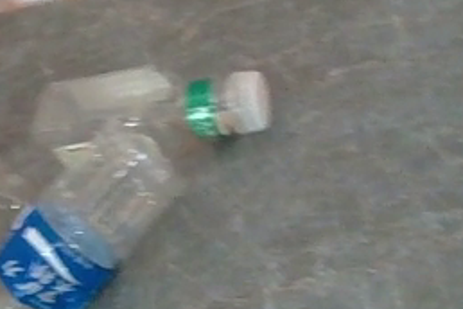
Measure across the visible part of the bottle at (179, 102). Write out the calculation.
True size ≈ 16.6 cm
Endpoints: (30, 129), (265, 87)
Size in pixels = √((265 - 30)² + (129 - 87)²) = 239 px
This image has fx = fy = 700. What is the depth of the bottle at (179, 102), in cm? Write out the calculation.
Depth = focal length × true size / size in pixels = 700 × 16.6 / 239 = 48.6 cm
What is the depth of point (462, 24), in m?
0.474
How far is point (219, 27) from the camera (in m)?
0.575
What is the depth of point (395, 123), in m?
0.446
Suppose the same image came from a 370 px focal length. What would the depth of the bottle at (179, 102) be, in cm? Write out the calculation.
Depth = focal length × true size / size in pixels = 370 × 16.6 / 239 = 25.7 cm
